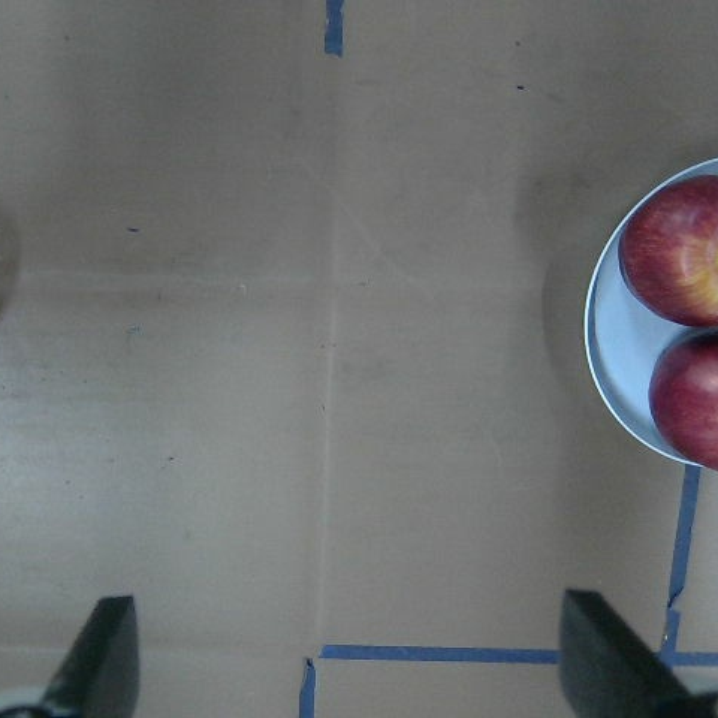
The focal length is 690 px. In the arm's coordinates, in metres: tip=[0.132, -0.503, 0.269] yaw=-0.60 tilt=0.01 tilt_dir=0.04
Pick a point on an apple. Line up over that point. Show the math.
Apple: at (694, 247)
Spot straight below the gripper: (312, 413)
Gap right in the picture: about 0.190 m
Gap up in the picture: about 0.091 m
Picture right, in the arm's axes = (cos(yaw), sin(yaw)) = (cos(-0.60), sin(-0.60)) = (0.825, -0.565)
Picture up, in the arm's axes = (-sin(yaw), cos(yaw)) = (0.565, 0.825)
Move = gap right * picture right + gap up * picture up = 0.190 * (0.825, -0.565) + 0.091 * (0.565, 0.825) = (0.208, -0.032) m
Goal = tip + move = (0.132, -0.503) + (0.208, -0.032) = (0.340, -0.535) m
Length of the move = sqrt(0.208^2 + (-0.032)^2) = 0.210 m
Lined up before moving (within 0.02 m)? 0.210 >= 0.02, so no
